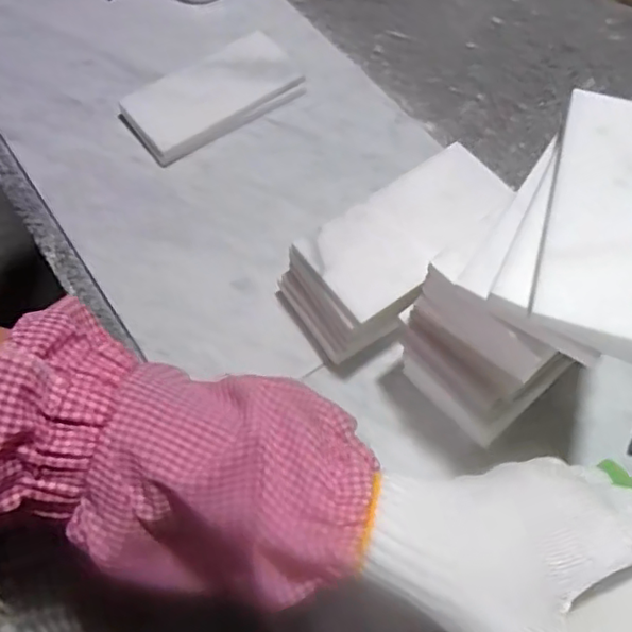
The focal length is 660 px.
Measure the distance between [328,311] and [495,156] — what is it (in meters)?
0.25

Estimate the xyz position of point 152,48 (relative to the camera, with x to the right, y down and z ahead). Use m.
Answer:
(-0.157, -0.257, 0.629)

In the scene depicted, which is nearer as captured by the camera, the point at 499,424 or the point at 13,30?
the point at 499,424

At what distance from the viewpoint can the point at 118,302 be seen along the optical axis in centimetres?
50.9

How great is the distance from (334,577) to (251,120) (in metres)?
0.41

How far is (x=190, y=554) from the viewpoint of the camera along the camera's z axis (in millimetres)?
309

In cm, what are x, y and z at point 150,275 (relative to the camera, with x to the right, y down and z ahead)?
(-12.9, -3.2, 51.8)

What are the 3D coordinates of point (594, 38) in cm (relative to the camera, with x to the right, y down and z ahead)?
(28.1, -28.0, 65.2)

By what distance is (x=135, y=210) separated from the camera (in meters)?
0.55

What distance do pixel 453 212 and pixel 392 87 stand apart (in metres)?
0.23

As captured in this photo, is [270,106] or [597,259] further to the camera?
[270,106]

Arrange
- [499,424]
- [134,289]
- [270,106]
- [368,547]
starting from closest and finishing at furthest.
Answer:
[368,547], [499,424], [134,289], [270,106]

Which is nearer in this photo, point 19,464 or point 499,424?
point 19,464

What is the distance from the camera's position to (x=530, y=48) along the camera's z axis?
0.64 meters

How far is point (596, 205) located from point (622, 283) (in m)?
0.04

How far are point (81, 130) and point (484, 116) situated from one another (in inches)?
14.34

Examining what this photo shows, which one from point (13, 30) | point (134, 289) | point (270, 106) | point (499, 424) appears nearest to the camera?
point (499, 424)

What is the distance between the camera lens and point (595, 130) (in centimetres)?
35.4

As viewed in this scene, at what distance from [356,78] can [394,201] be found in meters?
0.21

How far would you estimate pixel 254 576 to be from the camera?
30.3 centimetres

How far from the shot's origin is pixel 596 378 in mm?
471

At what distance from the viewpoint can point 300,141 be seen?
57.5 centimetres

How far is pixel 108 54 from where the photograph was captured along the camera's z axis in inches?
24.94
